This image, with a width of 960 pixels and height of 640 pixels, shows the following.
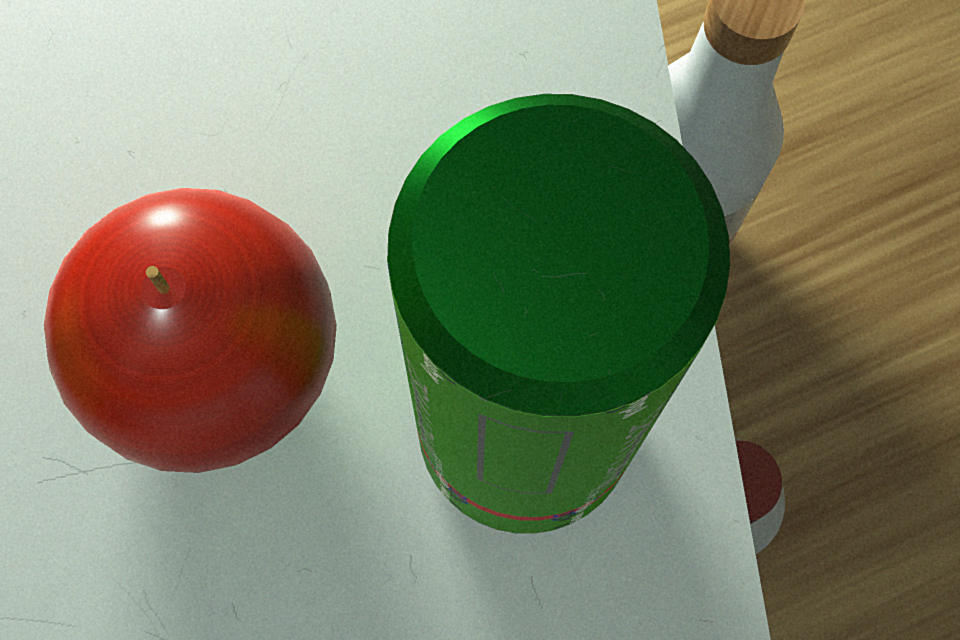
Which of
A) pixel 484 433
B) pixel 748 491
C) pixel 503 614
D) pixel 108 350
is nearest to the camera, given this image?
pixel 484 433

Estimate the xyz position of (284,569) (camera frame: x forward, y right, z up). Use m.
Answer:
(0.309, -0.048, -0.061)

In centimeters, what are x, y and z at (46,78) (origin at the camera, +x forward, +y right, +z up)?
(34.9, -11.9, 6.6)

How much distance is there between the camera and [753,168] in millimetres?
484

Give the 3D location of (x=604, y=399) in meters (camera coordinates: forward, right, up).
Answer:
(0.188, 0.018, -0.012)

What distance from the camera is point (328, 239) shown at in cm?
33.5

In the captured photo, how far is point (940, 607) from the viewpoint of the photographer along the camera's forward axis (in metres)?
0.580

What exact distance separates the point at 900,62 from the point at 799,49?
0.053m

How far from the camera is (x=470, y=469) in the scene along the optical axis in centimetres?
24.9

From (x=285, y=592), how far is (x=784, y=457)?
349 mm

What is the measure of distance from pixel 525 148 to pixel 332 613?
0.153m

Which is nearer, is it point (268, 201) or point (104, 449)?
point (104, 449)

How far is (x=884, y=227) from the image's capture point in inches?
25.03

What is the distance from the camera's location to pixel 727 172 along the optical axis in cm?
48.1

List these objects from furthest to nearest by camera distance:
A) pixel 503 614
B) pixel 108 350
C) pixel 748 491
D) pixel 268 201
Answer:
pixel 748 491 > pixel 268 201 > pixel 503 614 > pixel 108 350

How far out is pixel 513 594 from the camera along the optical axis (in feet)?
1.010

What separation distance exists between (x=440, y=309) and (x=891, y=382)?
0.471 m

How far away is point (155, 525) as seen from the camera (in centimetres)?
31.2

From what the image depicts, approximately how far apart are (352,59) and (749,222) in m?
0.333

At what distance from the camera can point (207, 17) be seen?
1.164ft

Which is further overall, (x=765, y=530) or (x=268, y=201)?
(x=765, y=530)

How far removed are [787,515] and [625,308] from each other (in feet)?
1.415
